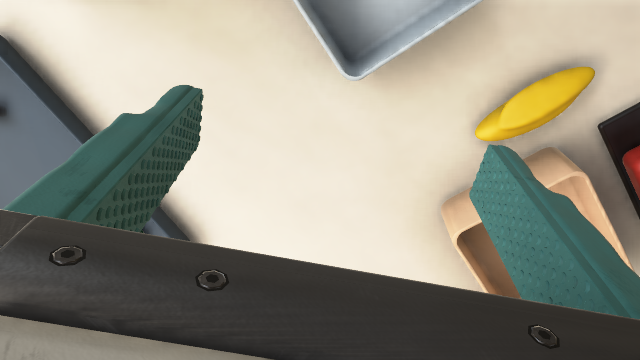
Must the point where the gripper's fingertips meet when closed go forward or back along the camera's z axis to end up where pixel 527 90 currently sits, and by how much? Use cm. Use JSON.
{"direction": "forward", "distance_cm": 13.9}

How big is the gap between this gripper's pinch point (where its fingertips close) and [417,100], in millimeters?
179

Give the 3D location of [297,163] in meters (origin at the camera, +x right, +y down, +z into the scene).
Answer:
(-0.018, -0.013, 0.372)

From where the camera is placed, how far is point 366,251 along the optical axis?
0.406m

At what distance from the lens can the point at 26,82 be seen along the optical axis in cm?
33.0

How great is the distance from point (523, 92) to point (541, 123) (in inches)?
1.04

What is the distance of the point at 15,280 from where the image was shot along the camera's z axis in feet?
0.201

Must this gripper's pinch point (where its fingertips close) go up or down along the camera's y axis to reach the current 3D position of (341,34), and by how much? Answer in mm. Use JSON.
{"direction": "up", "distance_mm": 87}

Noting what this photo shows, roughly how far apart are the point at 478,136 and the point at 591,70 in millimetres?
84

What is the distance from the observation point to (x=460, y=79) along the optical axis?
33.9 cm

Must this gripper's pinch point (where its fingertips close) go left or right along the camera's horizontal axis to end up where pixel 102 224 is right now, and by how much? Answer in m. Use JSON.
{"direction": "left", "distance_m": 0.056}

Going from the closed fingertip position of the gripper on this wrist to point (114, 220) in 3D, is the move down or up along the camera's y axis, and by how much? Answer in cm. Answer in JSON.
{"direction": "down", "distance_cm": 2.3}

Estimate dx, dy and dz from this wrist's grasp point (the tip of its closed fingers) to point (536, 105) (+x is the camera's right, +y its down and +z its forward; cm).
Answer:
(13.9, -3.7, 13.7)

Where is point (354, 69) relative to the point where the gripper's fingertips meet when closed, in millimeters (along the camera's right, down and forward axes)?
(14, -59, 124)

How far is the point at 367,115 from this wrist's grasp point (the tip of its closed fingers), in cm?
17.4

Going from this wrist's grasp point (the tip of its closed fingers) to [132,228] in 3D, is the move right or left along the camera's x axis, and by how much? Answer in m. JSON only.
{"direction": "left", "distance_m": 0.058}

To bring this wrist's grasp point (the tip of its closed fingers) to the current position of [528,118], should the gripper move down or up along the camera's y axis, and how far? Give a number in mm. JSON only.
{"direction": "up", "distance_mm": 28}

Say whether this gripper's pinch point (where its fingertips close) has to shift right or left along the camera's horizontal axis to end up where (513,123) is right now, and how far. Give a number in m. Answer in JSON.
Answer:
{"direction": "right", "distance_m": 0.126}

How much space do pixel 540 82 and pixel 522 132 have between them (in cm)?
3.6

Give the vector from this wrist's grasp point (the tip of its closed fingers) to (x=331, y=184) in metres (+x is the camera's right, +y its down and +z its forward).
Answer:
(0.001, 0.017, 0.194)
